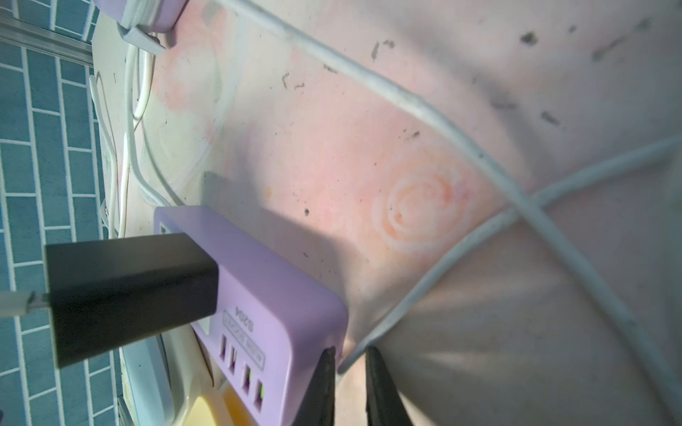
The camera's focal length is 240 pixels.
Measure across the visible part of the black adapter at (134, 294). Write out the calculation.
Actual span ≈ 4.5 cm
Opposite edges: (128, 238), (139, 339)
Span in the image = √((139 − 128)² + (339 − 238)²) = 102 px
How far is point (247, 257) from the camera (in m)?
0.120
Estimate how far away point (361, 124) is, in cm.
9.3
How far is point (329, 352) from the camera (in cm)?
8.8
